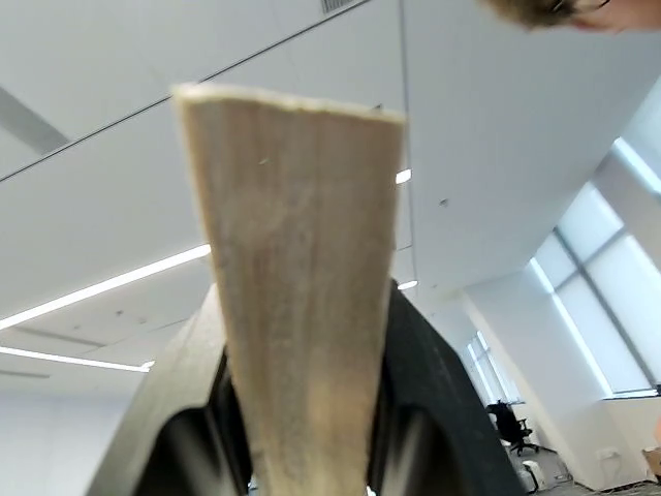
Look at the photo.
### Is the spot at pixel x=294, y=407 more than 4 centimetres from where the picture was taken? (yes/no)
Yes

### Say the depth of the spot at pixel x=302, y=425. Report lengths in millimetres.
65 millimetres

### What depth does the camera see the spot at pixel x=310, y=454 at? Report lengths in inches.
2.6 inches

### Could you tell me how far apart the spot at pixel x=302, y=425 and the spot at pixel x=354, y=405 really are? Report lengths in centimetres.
1.2 centimetres

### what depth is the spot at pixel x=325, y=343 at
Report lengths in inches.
2.4 inches

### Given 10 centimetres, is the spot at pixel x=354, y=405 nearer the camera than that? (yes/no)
Yes

